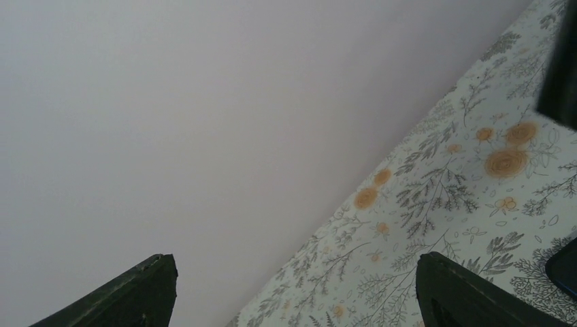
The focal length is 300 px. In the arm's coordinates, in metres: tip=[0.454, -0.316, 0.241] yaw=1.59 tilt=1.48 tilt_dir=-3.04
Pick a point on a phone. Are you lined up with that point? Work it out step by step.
Phone: at (561, 263)
Where the gripper would land if it went straight down: below the image
Offset right in the image ≈ 0.078 m
Offset up in the image ≈ 0.091 m
Image right, in the arm's axes = (cos(yaw), sin(yaw)) = (cos(1.59), sin(1.59)) = (-0.019, 1.000)
Image up, in the arm's axes = (-sin(yaw), cos(yaw)) = (-1.000, -0.019)
Move = offset right · image right + offset up · image up = 0.078 · (-0.019, 1.000) + 0.091 · (-1.000, -0.019) = (-0.092, 0.076) m
Target = tip + move = (0.454, -0.316) + (-0.092, 0.076) = (0.362, -0.240) m
Distance to move = √((-0.092)² + 0.076²) = 0.119 m
Lined up (within 0.02 m)? 0.119 ≥ 0.02, so no
